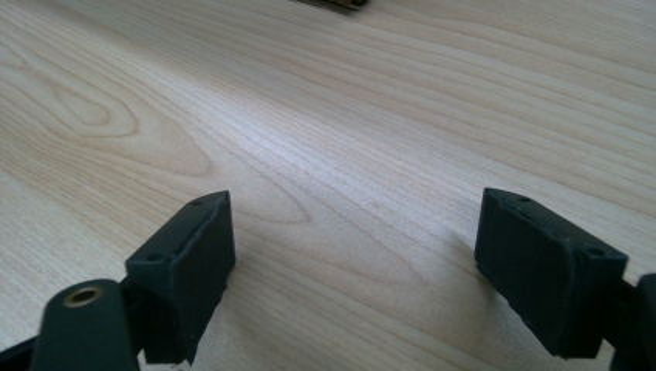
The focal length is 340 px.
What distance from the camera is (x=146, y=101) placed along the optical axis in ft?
0.45

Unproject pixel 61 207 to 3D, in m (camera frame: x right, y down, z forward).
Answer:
(-0.092, 0.008, 0.115)

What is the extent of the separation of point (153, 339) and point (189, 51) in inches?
5.16

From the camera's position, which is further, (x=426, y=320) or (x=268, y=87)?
(x=268, y=87)

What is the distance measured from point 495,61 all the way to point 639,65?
0.06 metres

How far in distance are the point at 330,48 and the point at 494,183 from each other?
9.2cm

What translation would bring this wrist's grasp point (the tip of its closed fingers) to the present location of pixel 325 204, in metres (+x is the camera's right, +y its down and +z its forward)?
(-0.009, 0.000, 0.004)

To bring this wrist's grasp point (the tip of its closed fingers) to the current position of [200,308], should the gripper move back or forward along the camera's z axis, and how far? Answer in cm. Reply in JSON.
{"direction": "back", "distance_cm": 4.2}

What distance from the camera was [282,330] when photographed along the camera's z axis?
0.10 metres

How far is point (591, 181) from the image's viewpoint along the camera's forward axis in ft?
0.40

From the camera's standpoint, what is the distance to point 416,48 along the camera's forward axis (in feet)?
0.51

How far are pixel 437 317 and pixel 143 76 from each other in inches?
5.88

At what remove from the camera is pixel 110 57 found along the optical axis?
0.15 meters

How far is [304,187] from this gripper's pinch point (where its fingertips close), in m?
0.02

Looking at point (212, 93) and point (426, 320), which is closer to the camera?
point (426, 320)

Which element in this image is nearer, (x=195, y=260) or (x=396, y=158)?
(x=195, y=260)

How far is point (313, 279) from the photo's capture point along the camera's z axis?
10.4 centimetres

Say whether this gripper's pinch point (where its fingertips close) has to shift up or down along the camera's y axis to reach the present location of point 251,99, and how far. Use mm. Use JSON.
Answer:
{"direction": "up", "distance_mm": 42}

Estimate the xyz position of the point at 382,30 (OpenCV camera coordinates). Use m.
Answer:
(0.027, -0.075, 0.161)

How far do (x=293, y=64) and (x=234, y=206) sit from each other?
7.2 centimetres

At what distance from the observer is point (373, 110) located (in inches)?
5.38

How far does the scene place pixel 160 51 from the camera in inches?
6.04

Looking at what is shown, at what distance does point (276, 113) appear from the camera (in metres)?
0.14

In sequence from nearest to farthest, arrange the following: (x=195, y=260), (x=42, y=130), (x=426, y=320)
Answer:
1. (x=195, y=260)
2. (x=426, y=320)
3. (x=42, y=130)

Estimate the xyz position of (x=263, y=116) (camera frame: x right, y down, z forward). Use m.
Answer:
(-0.025, -0.027, 0.135)

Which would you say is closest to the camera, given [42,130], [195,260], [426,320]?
[195,260]

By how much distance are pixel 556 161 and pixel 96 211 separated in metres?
0.17
